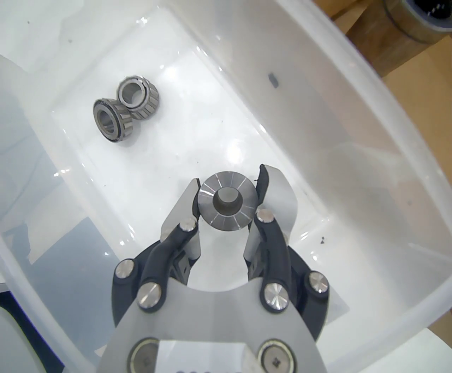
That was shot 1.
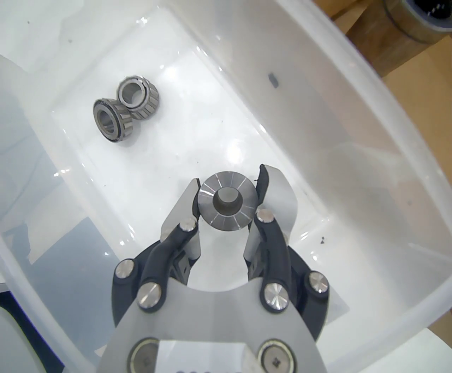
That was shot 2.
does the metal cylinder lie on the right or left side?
right
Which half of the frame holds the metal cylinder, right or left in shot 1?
right
